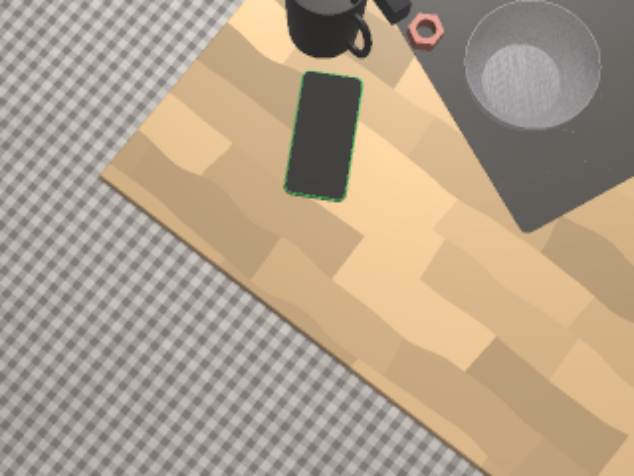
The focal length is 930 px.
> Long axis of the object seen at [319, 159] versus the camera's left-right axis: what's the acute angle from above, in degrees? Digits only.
81
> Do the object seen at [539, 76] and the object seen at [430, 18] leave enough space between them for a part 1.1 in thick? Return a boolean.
true
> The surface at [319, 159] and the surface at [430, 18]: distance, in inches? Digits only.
8.8
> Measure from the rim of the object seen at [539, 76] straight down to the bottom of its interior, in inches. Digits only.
2.1
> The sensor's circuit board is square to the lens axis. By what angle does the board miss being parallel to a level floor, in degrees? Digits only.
14
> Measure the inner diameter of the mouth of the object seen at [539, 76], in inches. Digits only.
6.2
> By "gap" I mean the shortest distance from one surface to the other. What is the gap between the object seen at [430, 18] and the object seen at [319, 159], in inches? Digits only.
3.1
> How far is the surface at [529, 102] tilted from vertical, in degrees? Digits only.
90
